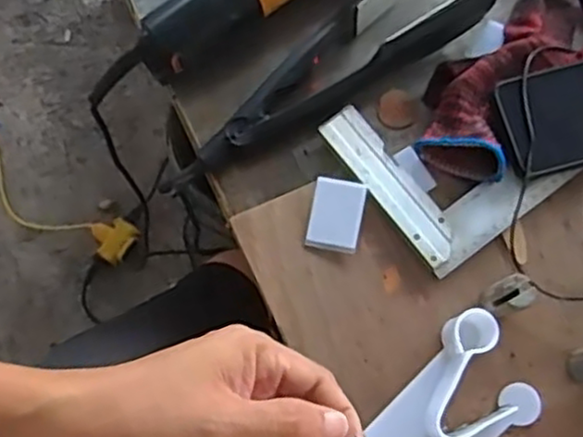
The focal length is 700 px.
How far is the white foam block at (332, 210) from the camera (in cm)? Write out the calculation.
Endpoints: (342, 180), (329, 251)
Physical span ≈ 5.6 cm
Apparent span = √((342 − 329)² + (251 − 180)²) = 72 px
Depth = focal length × physical span ÷ apparent span = 700 × 5.6 ÷ 72 = 54.4 cm
